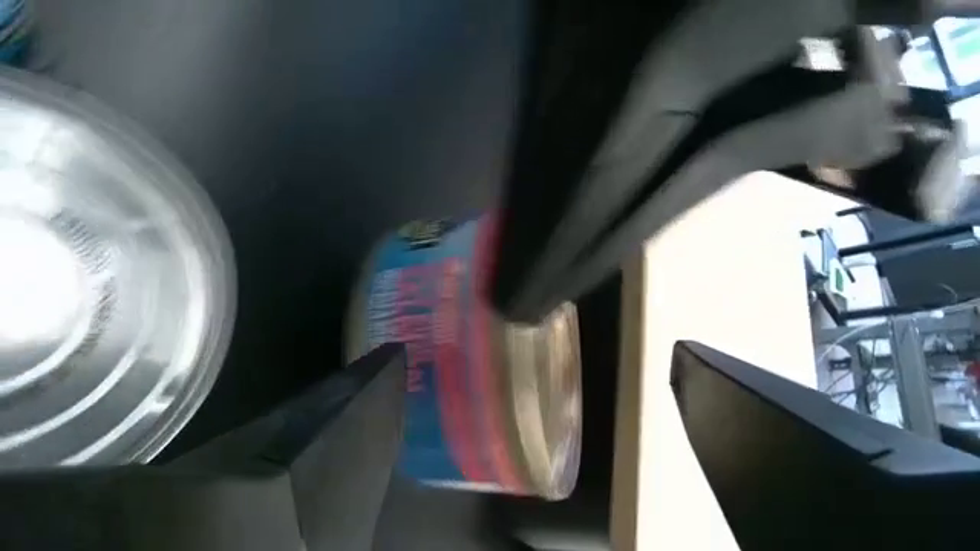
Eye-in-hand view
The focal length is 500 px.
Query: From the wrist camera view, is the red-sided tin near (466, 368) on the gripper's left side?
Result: yes
